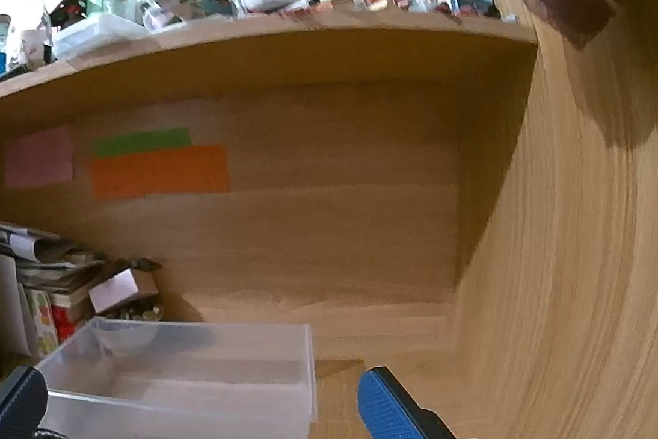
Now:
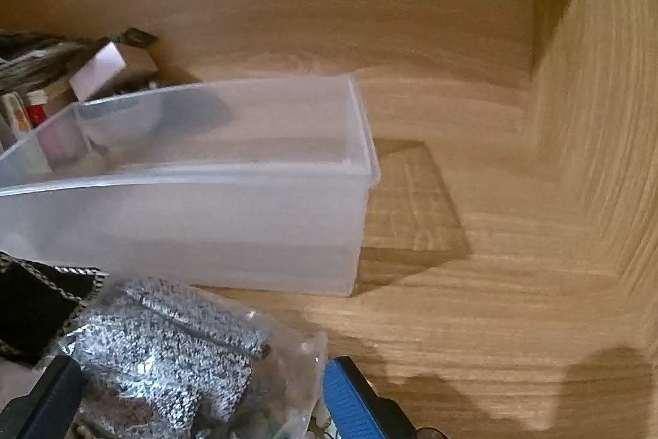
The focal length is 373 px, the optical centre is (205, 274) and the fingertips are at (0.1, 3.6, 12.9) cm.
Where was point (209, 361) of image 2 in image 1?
out of view
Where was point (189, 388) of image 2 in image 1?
out of view
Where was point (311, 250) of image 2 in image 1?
out of view
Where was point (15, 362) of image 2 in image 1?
out of view
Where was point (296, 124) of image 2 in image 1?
[265, 356]
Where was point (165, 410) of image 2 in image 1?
out of view
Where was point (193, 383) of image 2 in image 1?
out of view
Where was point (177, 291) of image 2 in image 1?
out of view
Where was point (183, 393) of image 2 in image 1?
out of view
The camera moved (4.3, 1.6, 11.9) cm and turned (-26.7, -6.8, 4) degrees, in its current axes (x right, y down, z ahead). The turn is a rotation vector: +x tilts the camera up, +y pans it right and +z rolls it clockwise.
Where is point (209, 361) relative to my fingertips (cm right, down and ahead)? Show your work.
In image 1: out of view, so can't triangulate
Estimated depth ≈ 12.7 cm
Right of the camera = (x - centre x) × depth / focal length = (209 - 205) × 12.7 / 373 = 0.1 cm
Down from the camera = (y - centre y) × depth / focal length = (361 - 274) × 12.7 / 373 = 3.0 cm
From the fingertips = (right, down, depth) - fingertips = (0.1, 3.0, 12.7) - (0.1, 3.6, 12.9) = (0.0, -0.6, -0.2) cm
If I closed now, would that point be between the fingertips? yes
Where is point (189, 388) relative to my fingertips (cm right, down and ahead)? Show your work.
In image 1: out of view, so can't triangulate
Estimated depth ≈ 11.9 cm
Right of the camera = (x - centre x) × depth / focal length = (189 - 205) × 11.9 / 373 = -0.5 cm
Down from the camera = (y - centre y) × depth / focal length = (388 - 274) × 11.9 / 373 = 3.6 cm
From the fingertips = (right, down, depth) - fingertips = (-0.5, 3.6, 11.9) - (0.1, 3.6, 12.9) = (-0.6, 0.0, -1.0) cm
If I closed now, would that point be between the fingertips? yes
